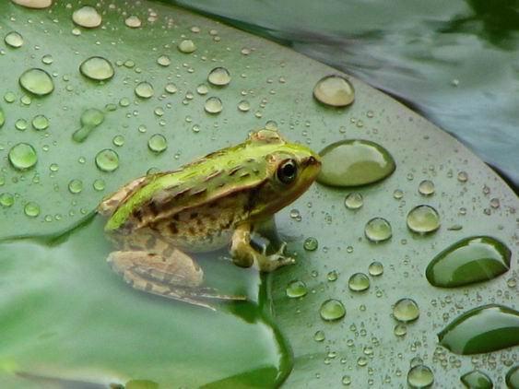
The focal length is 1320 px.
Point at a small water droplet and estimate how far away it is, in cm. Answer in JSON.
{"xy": [334, 91], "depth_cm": 24.0}
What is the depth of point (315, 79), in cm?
24.3
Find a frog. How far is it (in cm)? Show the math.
Location: (205, 215)
Edge pixels: (112, 268), (317, 154)
Apparent size = √((317 - 112)² + (268 - 154)²) = 235 px
Real size ≈ 4.1 cm
Depth = focal length × real size / apparent size = 1320 × 4.1 / 235 = 23.0 cm
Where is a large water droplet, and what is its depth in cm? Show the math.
Location: (468, 262)
Edge pixels: (425, 275), (510, 251)
Apparent size = √((510 - 425)² + (275 - 251)²) = 88 px
Real size ≈ 1.5 cm
Depth = focal length × real size / apparent size = 1320 × 1.5 / 88 = 22.5 cm
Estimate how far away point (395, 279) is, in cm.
21.6
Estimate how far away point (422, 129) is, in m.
0.235
